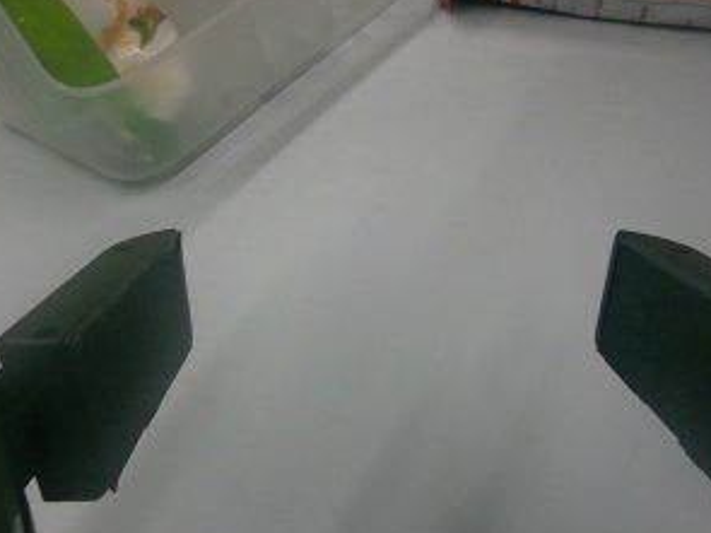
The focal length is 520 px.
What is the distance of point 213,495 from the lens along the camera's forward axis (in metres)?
0.138

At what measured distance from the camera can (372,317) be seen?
17.1cm

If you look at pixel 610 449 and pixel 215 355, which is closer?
pixel 610 449

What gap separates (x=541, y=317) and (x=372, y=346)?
0.054m

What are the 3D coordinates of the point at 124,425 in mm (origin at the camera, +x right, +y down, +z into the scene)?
(-34, 24, 77)

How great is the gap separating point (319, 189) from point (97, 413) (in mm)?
154

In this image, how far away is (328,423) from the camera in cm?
14.8

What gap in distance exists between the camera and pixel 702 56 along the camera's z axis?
250mm

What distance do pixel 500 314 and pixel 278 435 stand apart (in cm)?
7.8

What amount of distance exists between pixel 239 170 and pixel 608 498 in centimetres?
18.0

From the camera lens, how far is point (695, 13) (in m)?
0.249

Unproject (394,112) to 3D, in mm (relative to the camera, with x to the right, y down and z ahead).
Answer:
(18, -72, 244)

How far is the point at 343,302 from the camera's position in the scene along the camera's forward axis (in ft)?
0.577

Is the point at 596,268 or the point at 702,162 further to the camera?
the point at 702,162

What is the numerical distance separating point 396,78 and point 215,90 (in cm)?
9.2

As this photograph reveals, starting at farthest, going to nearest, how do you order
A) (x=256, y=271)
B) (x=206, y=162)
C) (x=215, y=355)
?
(x=206, y=162)
(x=256, y=271)
(x=215, y=355)

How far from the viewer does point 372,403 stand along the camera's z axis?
15.1 centimetres

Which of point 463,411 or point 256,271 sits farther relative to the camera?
point 256,271

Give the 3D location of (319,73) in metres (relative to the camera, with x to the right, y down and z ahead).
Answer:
(-0.019, -0.099, 0.270)

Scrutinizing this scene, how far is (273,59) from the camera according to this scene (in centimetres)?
24.4

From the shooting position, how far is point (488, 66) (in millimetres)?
263

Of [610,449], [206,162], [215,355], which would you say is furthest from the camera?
[206,162]

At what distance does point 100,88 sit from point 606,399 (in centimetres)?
19.4
